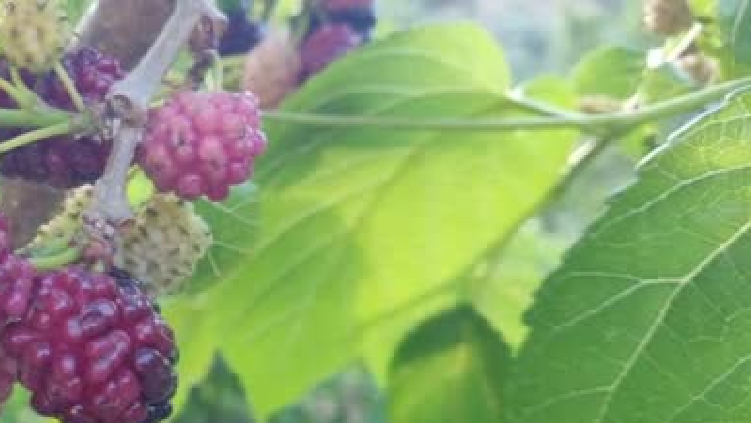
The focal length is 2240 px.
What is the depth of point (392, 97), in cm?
33.7
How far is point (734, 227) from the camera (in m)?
0.26
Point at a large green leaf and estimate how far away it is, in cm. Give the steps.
Pixel: (377, 208)
Endpoints: (245, 387), (497, 49)
Size in pixels = √((497 - 245)² + (387 - 49)²) = 422 px
Physical size ≈ 6.7 cm
Depth = focal length · physical size / size in pixels = 2240 · 6.7 / 422 = 35.6 cm
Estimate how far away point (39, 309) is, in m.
0.23
